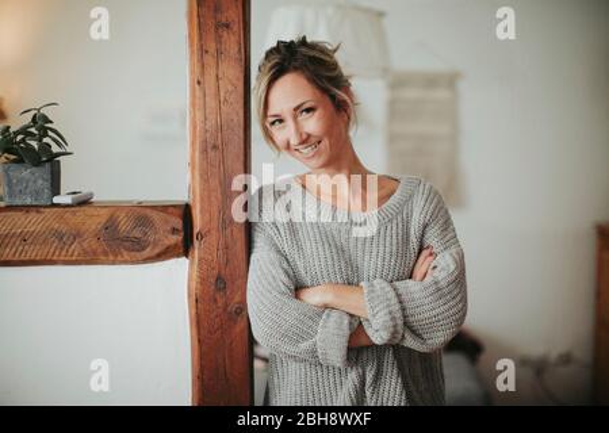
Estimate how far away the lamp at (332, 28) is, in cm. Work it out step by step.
Endpoints: (268, 24), (388, 53)
Physical span ≈ 39.6 cm
Span in pixels = √((388 - 268)² + (53 - 24)²) = 123 px
Focal length ≈ 490 px
Depth = focal length · physical span / span in pixels = 490 · 39.6 / 123 = 157.8 cm
